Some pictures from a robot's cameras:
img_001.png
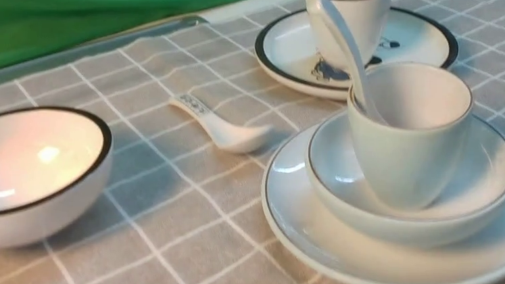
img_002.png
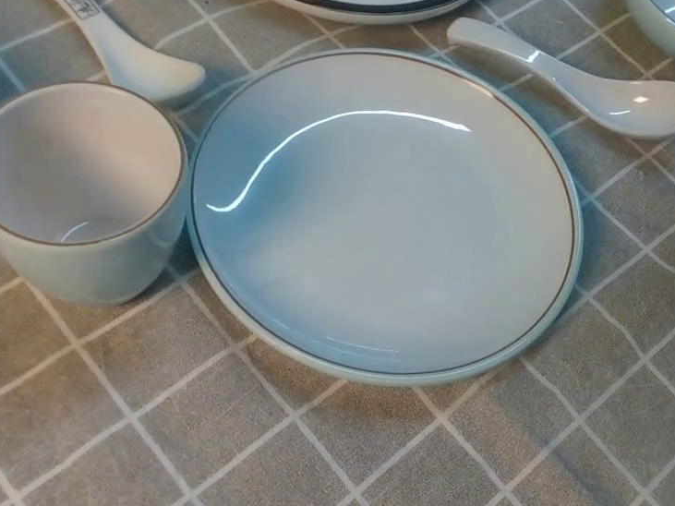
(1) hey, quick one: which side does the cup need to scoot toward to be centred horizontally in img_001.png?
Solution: Left
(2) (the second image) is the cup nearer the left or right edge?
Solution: Left
